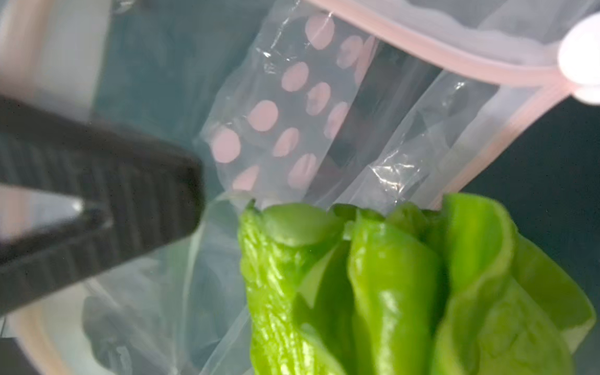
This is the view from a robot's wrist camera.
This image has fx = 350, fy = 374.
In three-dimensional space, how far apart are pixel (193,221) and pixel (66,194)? 22 millimetres or so.
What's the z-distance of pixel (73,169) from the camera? 76 millimetres or so.
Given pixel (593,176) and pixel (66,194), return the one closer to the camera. Pretty sure it's pixel (66,194).
